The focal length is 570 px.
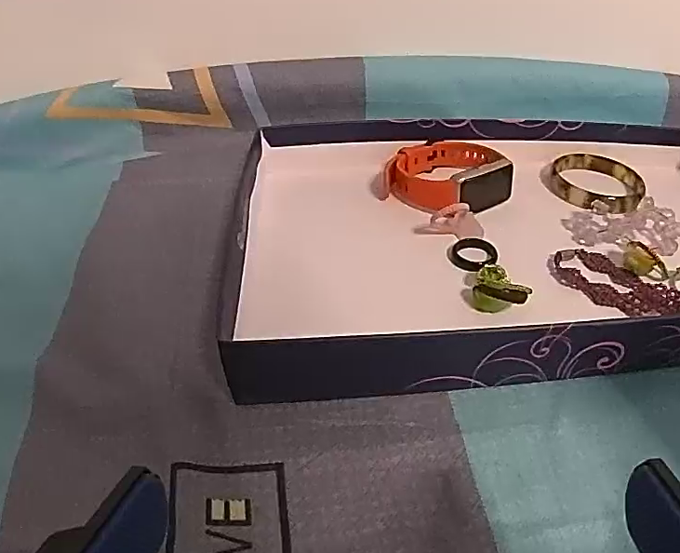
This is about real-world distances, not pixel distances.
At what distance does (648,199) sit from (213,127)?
0.987 ft

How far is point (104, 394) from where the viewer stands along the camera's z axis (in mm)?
209

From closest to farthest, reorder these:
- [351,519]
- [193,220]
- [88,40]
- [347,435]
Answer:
[351,519] → [347,435] → [193,220] → [88,40]

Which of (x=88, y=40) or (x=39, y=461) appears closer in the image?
(x=39, y=461)

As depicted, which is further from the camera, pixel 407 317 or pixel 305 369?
pixel 407 317

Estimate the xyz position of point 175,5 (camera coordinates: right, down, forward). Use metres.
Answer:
(-0.122, -0.196, 0.370)

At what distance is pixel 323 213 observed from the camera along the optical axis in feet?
0.994

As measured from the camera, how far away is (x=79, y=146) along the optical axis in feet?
1.308

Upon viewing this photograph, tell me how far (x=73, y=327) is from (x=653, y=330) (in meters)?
0.245

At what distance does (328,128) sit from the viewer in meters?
0.335

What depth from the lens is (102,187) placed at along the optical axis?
344mm

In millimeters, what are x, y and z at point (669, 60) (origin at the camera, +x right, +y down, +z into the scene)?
(274, -189, 403)

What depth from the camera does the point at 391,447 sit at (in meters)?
0.189

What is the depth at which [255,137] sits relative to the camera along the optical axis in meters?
0.323

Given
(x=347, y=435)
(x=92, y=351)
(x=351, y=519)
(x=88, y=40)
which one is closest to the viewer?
(x=351, y=519)

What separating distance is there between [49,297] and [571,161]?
0.315 meters

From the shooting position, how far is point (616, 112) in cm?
41.1

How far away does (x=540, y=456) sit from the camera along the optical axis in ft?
0.594

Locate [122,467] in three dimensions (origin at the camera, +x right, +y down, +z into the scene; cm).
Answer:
(-7.7, 6.5, 18.2)

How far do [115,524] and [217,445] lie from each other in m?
0.106

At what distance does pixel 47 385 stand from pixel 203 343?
0.229 ft

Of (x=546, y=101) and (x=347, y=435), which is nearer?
(x=347, y=435)

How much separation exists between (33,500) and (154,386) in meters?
0.066
